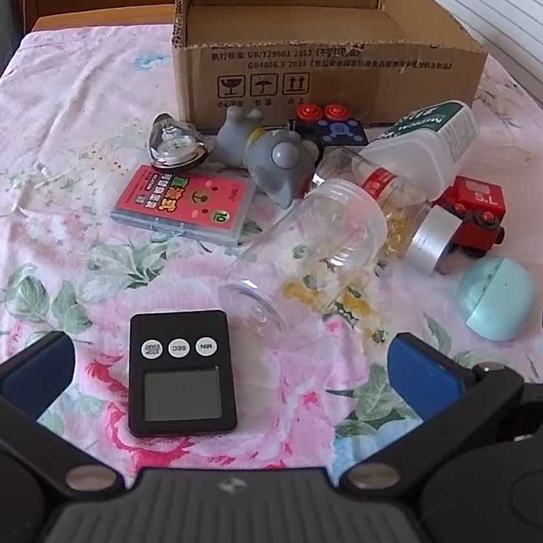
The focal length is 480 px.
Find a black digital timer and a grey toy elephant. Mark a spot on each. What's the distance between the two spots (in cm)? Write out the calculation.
Black digital timer: pixel (181, 379), depth: about 22.9 cm
Grey toy elephant: pixel (278, 163), depth: about 29.6 cm
Difference across the image: about 12.6 cm
Depth difference = 29.6 - 22.9 = 6.7 cm
Straight-line distance = sqrt(difference across the image^2 + depth difference^2) = sqrt(12.6^2 + 6.7^2) = 14.3 cm
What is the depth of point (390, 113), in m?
0.375
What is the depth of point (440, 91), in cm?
36.0
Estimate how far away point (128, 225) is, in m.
0.309
